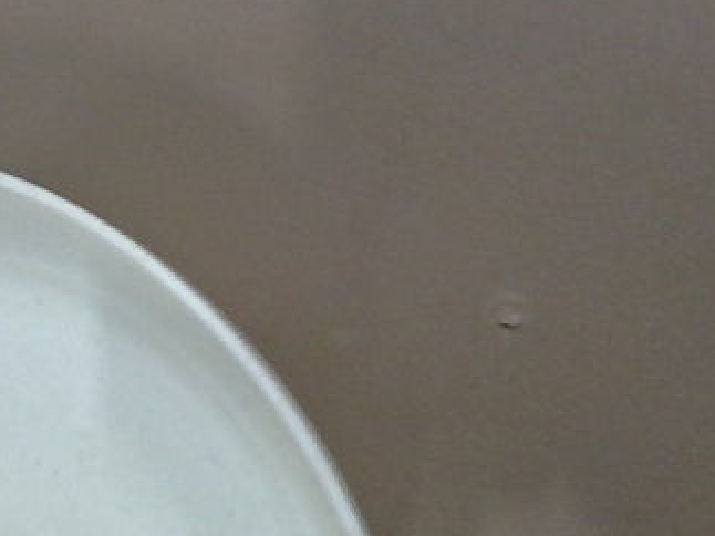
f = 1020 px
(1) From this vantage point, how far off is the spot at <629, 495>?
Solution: Roughly 18.9 centimetres from the viewpoint.
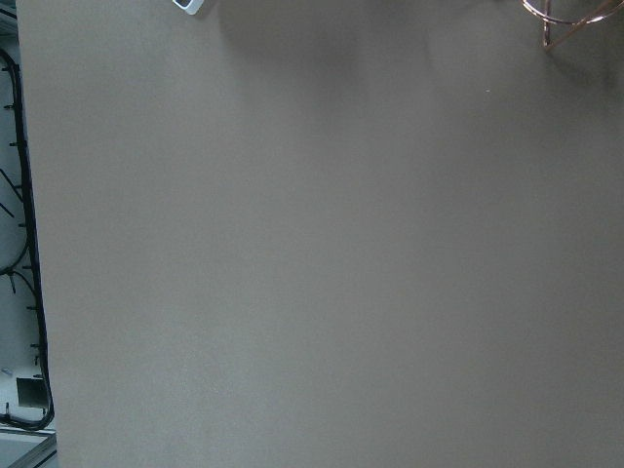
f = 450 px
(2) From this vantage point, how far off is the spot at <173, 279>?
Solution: Roughly 39.7 centimetres from the viewpoint.
